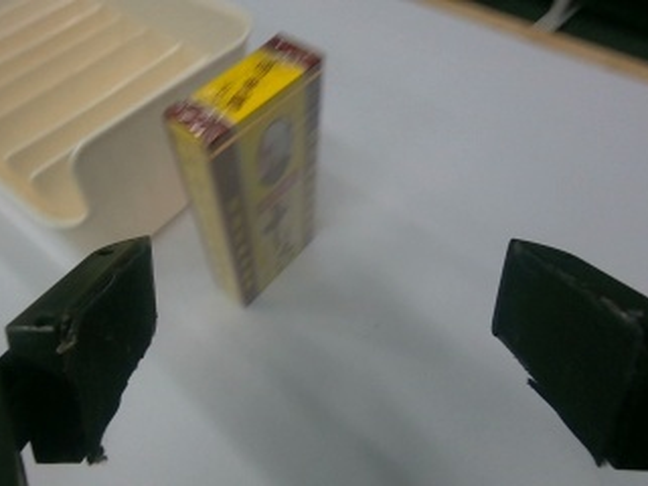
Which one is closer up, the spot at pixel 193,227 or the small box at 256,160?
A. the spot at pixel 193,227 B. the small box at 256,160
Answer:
B. the small box at 256,160
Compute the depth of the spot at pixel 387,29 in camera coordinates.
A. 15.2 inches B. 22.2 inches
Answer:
A. 15.2 inches
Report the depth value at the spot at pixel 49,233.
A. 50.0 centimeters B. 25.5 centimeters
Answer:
B. 25.5 centimeters
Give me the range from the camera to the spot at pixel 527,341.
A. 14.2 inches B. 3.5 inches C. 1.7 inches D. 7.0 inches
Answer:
B. 3.5 inches
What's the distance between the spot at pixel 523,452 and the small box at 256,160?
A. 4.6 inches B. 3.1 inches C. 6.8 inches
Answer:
C. 6.8 inches
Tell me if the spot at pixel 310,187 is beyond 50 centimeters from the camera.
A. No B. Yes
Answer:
A. No
